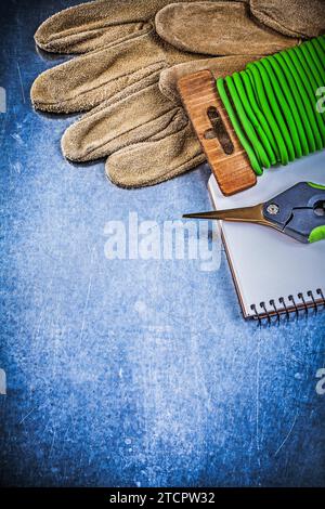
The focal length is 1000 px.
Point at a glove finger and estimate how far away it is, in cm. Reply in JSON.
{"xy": [99, 77], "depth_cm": 59.9}
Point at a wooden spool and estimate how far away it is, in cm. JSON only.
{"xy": [216, 133], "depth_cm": 58.3}
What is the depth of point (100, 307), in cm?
57.0
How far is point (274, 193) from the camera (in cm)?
57.3
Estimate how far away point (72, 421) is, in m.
0.553
